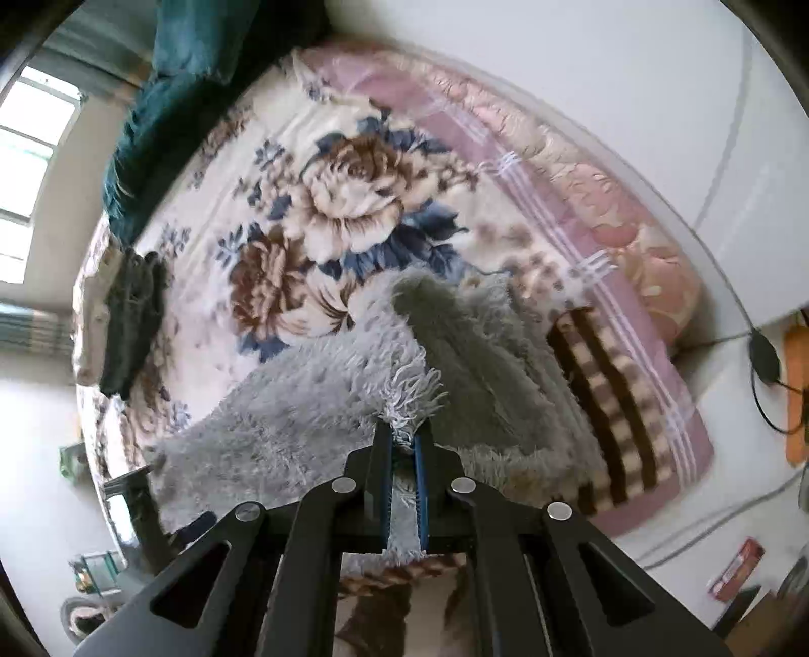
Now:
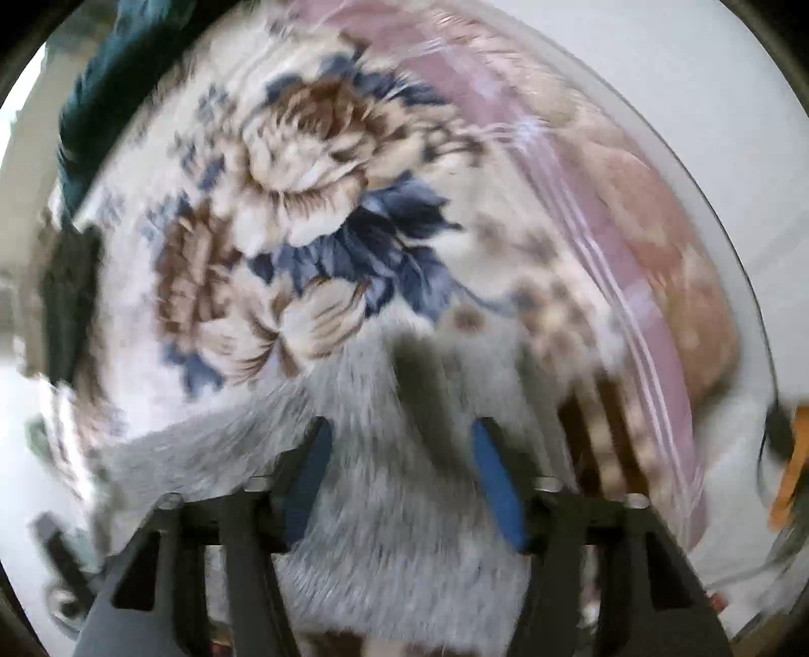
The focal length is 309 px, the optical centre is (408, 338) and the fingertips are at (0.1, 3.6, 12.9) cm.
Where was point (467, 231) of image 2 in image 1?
[471, 231]
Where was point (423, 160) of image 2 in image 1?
[439, 190]
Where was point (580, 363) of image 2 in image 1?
[555, 302]
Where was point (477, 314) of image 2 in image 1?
[480, 279]
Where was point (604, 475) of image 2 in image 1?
[591, 381]
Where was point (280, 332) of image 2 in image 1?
[347, 311]
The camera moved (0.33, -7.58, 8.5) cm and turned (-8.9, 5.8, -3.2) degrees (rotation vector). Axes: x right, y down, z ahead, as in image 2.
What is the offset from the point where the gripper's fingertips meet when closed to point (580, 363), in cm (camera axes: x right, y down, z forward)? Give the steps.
In image 1: (555, 302)
Lens distortion: large, but it has little effect on this depth
With the camera's turn undone = (555, 302) rotated by (8.9, -5.8, 3.2) degrees = (525, 262)
Disparity in y = 262 - 363 = -101 px
Pixels from centre = 262 - 338 = -76 px
Depth = (focal length × move down - pixels from centre × move ahead) / disparity = (309 × (-7.58) - (-76) × 8.5) / (-101) = (-2342.22 - (-646)) / (-101) = -1696.22 / (-101) = 16.8 cm
Right of the camera ≈ 10.6 cm
Down from the camera ≈ 1.5 cm
From the fingertips = (right, down, depth) - fingertips = (10.6, 1.5, 16.8) - (0.1, 3.6, 12.9) = (10.5, -2.1, 3.9) cm
If I closed now, would that point be between the fingertips? no
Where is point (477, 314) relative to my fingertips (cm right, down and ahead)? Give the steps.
In image 1: (480, 279)
Lens distortion: small
With the camera's turn undone = (480, 279) rotated by (8.9, -5.8, 3.2) degrees = (455, 232)
Disparity in y = 232 - 314 = -82 px
Pixels from centre = 232 - 338 = -106 px
Depth = (focal length × move down - pixels from centre × move ahead) / disparity = (309 × (-7.58) - (-106) × 8.5) / (-82) = (-2342.22 - (-901)) / (-82) = -1441.22 / (-82) = 17.6 cm
Right of the camera = (x - centre x) × depth / focal length = (477 - 408) × 17.6 / 309 = 3.9 cm
Down from the camera = (y - centre y) × depth / focal length = (314 - 338) × 17.6 / 309 = -1.4 cm
From the fingertips = (right, down, depth) - fingertips = (3.9, -1.4, 17.6) - (0.1, 3.6, 12.9) = (3.8, -5.0, 4.7) cm
If I closed now, would that point be between the fingertips? no
